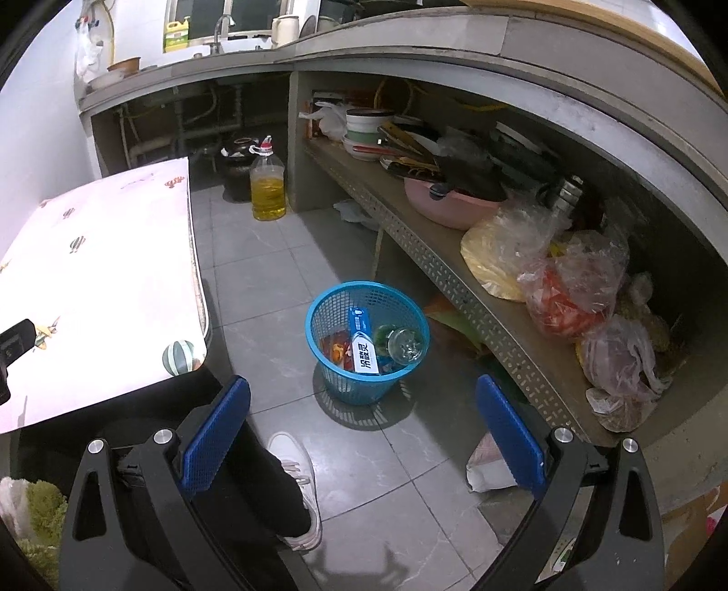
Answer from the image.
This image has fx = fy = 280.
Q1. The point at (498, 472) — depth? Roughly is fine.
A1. 18 inches

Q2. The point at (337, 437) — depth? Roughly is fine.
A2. 23 inches

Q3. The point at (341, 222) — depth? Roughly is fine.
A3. 48 inches

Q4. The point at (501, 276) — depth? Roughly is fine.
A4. 17 inches

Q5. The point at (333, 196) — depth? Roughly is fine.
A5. 50 inches

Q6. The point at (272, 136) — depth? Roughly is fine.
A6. 52 inches

